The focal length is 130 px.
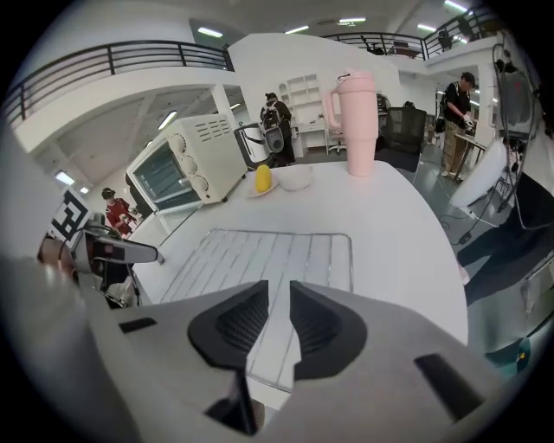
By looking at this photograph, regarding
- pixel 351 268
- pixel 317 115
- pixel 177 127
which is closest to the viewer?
pixel 351 268

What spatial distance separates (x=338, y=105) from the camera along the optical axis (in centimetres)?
222.0

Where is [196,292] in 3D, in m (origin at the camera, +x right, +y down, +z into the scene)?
(-0.138, 0.126, 0.179)

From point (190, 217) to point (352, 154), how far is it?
53.6 cm

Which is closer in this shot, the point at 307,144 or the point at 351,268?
the point at 351,268

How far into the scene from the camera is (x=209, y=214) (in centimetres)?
37.7

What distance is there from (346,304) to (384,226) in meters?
0.185

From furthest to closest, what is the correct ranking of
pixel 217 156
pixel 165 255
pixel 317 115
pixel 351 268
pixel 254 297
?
1. pixel 317 115
2. pixel 217 156
3. pixel 165 255
4. pixel 351 268
5. pixel 254 297

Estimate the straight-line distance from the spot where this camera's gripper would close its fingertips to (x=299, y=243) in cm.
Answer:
11.0

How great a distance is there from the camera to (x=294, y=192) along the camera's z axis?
1.096 ft

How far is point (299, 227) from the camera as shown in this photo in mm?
233

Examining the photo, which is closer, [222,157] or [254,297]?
[254,297]

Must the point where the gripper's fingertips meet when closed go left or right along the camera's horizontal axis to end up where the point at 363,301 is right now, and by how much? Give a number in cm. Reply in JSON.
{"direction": "right", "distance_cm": 5.9}

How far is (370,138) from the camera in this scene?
23.4 centimetres

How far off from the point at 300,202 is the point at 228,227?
0.177m

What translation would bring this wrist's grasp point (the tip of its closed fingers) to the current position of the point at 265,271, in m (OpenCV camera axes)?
(-0.012, 0.027, 0.078)

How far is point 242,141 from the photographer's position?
2.504 meters

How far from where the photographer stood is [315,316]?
0.070 meters

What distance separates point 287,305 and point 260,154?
3.019 m

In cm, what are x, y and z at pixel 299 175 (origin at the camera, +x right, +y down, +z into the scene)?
(5.5, -11.2, 32.8)

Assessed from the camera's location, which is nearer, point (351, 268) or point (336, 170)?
point (351, 268)

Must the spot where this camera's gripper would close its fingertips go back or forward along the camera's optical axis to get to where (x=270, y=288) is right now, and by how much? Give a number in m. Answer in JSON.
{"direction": "forward", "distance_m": 0.056}

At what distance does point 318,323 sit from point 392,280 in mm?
129

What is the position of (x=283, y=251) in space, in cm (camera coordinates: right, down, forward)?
(0.9, 5.4, 20.4)

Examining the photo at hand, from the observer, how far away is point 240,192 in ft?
1.415

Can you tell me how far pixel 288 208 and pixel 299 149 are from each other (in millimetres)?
3197

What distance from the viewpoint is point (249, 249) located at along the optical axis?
0.225 m
